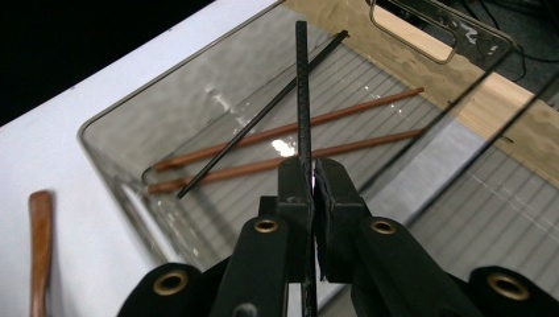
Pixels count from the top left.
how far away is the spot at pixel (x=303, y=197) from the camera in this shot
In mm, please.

about 76 millimetres

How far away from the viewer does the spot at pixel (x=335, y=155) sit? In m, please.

about 0.246 metres

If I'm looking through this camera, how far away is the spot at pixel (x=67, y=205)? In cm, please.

about 24.9 centimetres

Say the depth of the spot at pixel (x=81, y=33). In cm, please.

about 41.1 centimetres

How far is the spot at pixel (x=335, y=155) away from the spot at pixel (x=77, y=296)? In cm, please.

about 22.9 centimetres

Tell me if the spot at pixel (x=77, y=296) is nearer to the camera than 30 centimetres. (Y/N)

Y

